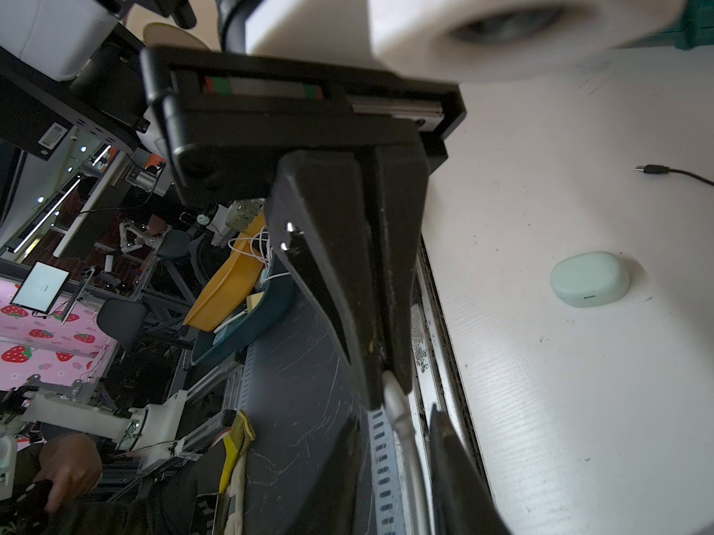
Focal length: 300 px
Is it the spot at pixel column 281, row 116 or the spot at pixel column 661, row 225 that's closer to the camera?
Pretty sure it's the spot at pixel column 281, row 116.

Any idea how far the spot at pixel column 281, row 116 is from the spot at pixel column 232, row 412 (cm)?
Straight line: 69.1 cm.

The spot at pixel column 304, row 400 or the spot at pixel column 554, row 332, farther from camera?
The spot at pixel column 304, row 400, it's more distant.

Let me know the depth of the spot at pixel column 617, row 335. Answer in cm.
It's 22.4 cm away.

What distance is the spot at pixel column 232, row 412 from the camera at (cm)?
Roughly 66.0 cm.

